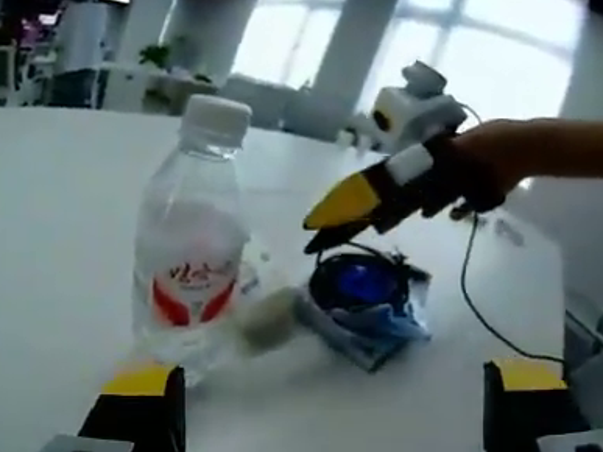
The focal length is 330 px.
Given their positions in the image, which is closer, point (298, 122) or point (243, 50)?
point (298, 122)

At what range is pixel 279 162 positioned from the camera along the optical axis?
2.734 ft

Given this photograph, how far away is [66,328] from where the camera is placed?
0.629ft

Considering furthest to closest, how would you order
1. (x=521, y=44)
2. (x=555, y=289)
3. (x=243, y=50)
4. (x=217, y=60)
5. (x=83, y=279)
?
(x=217, y=60)
(x=243, y=50)
(x=521, y=44)
(x=555, y=289)
(x=83, y=279)

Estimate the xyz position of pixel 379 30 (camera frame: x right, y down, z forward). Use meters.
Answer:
(0.734, -1.924, 2.771)

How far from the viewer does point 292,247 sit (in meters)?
0.434

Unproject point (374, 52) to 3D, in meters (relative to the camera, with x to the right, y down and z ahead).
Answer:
(0.685, -1.685, 2.829)

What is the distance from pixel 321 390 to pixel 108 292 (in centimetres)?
19.3

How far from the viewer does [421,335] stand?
0.958ft

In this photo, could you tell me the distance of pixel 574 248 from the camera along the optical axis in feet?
5.978

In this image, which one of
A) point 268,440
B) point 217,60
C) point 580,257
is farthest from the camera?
point 217,60

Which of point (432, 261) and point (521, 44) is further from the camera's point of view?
point (521, 44)

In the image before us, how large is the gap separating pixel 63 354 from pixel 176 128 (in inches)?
31.38

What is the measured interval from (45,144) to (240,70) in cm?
414.1

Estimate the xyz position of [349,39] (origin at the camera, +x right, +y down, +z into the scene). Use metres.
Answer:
(0.470, -1.921, 2.997)

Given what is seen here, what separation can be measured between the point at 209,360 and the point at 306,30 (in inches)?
154.85

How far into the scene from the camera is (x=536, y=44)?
184.9cm

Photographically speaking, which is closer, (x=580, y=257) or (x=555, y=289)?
(x=555, y=289)

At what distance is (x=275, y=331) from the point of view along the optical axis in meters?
0.277

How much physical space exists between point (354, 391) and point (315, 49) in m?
3.690

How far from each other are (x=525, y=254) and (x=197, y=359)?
1.028 metres

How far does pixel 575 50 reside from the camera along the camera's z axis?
5.343 ft

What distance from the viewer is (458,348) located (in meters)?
0.328
